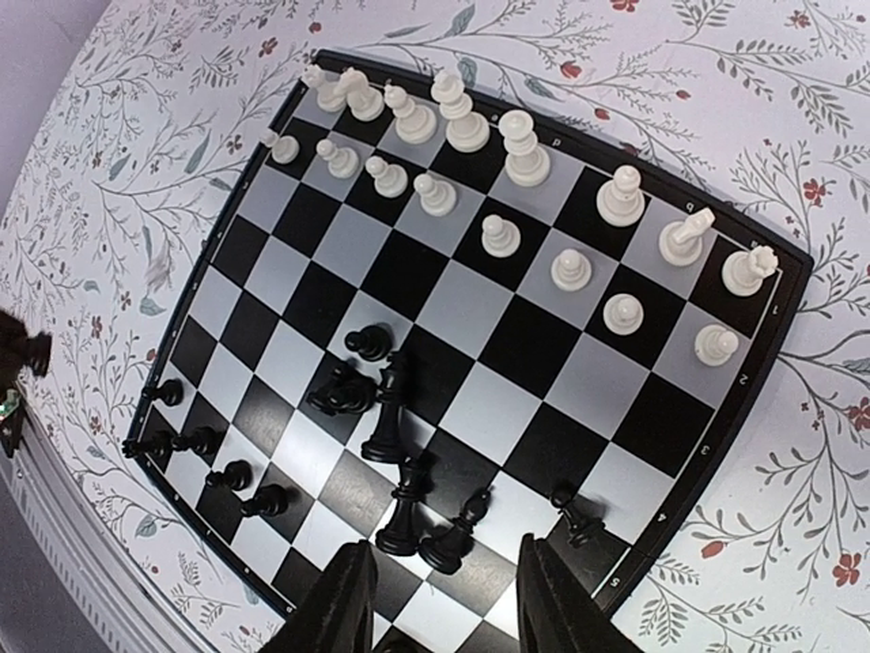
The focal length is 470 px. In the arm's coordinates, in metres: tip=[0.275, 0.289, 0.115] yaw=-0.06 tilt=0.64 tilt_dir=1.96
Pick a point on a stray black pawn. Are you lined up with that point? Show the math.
Stray black pawn: pixel (445, 550)
Where the gripper would land, going straight down: (511, 480)
Error right in the image ≈ -0.024 m
Error up in the image ≈ -0.028 m
Image right, in the arm's axes = (cos(yaw), sin(yaw)) = (cos(-0.06), sin(-0.06)) = (0.998, -0.060)
Image up, in the arm's axes = (-sin(yaw), cos(yaw)) = (0.060, 0.998)
Move = error right · image right + error up · image up = -0.024 · (0.998, -0.060) + (-0.028) · (0.060, 0.998) = (-0.026, -0.027) m
New position = tip + move = (0.275, 0.289) + (-0.026, -0.027) = (0.249, 0.262) m
Distance to move = √((-0.026)² + (-0.027)²) = 0.037 m
Lined up (within 0.02 m)? 0.037 ≥ 0.02, so no
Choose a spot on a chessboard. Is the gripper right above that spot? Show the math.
Chessboard: pixel (530, 397)
Where the gripper would land, going straight down: (511, 480)
Error right in the image ≈ 0.009 m
Error up in the image ≈ 0.034 m
Image right, in the arm's axes = (cos(yaw), sin(yaw)) = (cos(-0.06), sin(-0.06)) = (0.998, -0.060)
Image up, in the arm's axes = (-sin(yaw), cos(yaw)) = (0.060, 0.998)
Move = error right · image right + error up · image up = 0.009 · (0.998, -0.060) + 0.034 · (0.060, 0.998) = (0.011, 0.033) m
New position = tip + move = (0.275, 0.289) + (0.011, 0.033) = (0.286, 0.322) m
Distance to move = √(0.011² + 0.033²) = 0.035 m
Lined up (within 0.02 m)? 0.035 ≥ 0.02, so no
